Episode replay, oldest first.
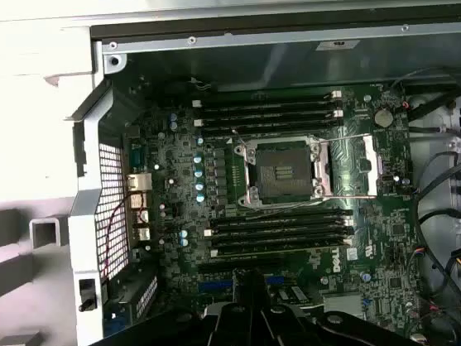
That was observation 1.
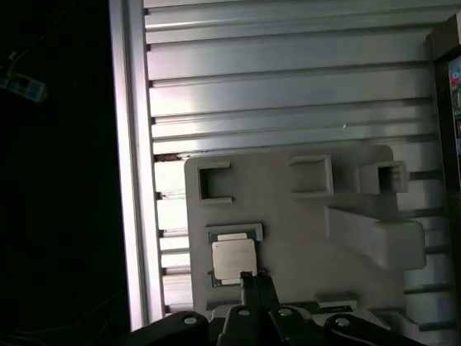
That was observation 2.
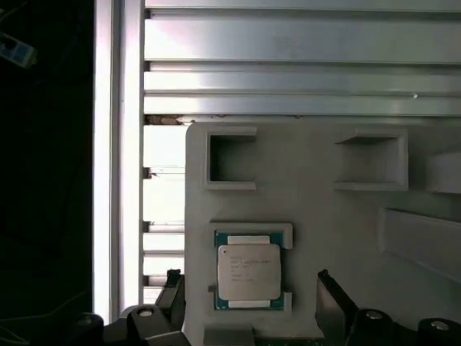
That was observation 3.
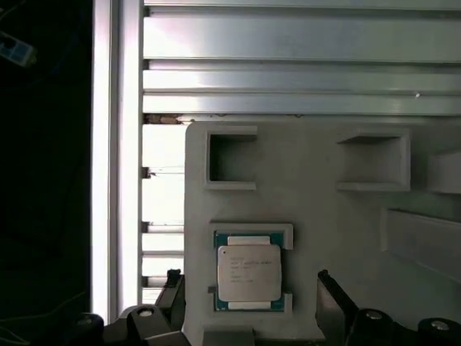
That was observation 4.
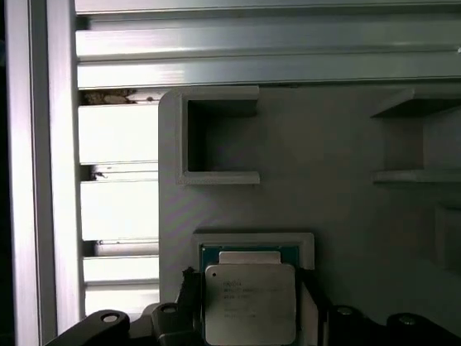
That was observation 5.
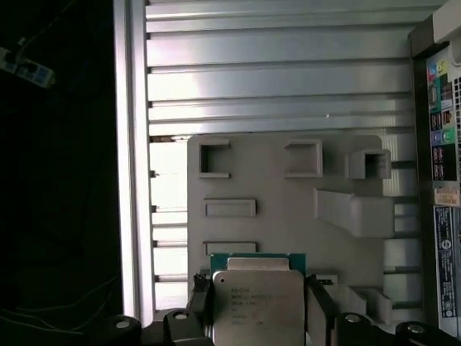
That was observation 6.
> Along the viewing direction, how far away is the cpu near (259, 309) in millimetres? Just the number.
151
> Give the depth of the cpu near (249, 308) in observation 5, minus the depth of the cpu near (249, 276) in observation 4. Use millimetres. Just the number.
-70
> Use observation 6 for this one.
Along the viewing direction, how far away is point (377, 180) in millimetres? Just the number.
366
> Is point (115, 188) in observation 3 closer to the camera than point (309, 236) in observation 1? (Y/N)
Y
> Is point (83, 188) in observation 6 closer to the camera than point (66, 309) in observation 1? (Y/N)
N
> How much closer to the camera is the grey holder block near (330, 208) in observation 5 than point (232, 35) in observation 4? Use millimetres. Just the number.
76
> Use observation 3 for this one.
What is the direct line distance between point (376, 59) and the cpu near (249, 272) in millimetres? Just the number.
183
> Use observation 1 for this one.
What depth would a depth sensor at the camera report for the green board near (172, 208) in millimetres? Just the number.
345
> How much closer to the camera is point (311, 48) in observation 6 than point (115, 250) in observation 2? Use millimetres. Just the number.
794
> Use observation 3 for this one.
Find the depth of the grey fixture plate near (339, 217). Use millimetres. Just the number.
239
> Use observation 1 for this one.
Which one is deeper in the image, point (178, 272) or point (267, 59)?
point (178, 272)
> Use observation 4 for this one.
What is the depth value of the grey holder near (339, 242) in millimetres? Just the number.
236
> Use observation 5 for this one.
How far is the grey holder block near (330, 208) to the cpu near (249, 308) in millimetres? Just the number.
63
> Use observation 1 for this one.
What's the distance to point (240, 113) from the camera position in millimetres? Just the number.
356
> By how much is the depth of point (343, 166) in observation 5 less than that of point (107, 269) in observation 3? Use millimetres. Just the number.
75
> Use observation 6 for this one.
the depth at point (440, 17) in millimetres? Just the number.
305
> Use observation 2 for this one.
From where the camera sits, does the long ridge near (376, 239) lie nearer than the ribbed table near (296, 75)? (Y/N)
Y
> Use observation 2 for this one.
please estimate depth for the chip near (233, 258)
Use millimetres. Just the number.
325
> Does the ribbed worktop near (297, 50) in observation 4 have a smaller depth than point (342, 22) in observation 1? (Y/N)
N
